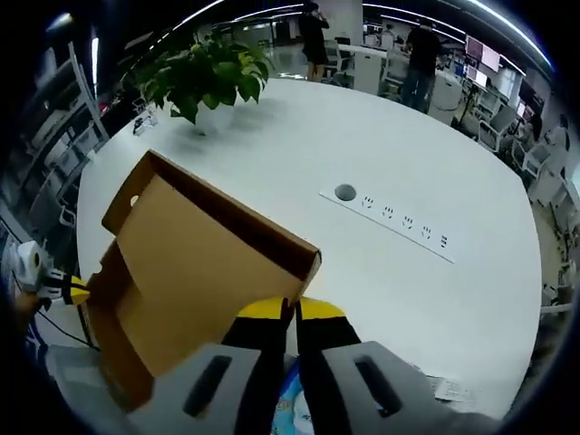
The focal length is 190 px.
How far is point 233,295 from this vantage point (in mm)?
146

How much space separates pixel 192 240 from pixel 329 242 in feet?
0.650

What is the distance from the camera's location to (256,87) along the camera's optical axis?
0.414m

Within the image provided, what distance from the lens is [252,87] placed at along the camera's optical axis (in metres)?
0.410

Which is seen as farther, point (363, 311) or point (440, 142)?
point (440, 142)

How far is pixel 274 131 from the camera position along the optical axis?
0.488 metres

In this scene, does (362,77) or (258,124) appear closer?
(258,124)

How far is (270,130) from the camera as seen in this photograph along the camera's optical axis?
19.46 inches

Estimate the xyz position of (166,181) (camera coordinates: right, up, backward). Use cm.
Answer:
(-17.6, 4.6, -22.5)

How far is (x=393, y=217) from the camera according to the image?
305 millimetres

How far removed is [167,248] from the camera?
0.175 metres

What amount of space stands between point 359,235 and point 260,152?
29.6 centimetres

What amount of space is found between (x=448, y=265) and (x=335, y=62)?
310.3cm

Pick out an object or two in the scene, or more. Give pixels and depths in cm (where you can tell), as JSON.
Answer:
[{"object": "plant", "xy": [208, 77], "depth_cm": 35.1}, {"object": "packet", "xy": [294, 412]}, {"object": "socket strip", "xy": [399, 222], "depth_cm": 29.7}]

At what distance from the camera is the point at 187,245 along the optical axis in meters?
0.173

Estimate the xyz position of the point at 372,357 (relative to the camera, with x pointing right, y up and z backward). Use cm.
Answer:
(2.9, -5.0, -4.8)

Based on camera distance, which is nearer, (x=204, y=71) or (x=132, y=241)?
(x=132, y=241)

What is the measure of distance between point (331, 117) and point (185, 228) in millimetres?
513
